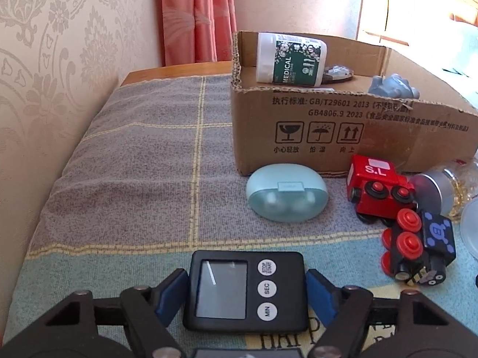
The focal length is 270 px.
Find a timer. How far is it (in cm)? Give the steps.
Position in the image: (244, 290)
Edges: (190, 291), (305, 292)
Apparent size = sqrt((305 - 190)**2 + (292 - 291)**2) = 115 px
Real size ~ 6.5 cm
Depth = focal length * real size / apparent size = 270 * 6.5 / 115 = 15.3 cm
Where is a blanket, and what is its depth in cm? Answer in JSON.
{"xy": [140, 184], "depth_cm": 20.5}
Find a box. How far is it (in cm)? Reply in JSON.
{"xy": [323, 125], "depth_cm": 18.6}
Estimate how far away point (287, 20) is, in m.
1.156
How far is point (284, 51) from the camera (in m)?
0.280
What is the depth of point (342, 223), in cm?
19.1
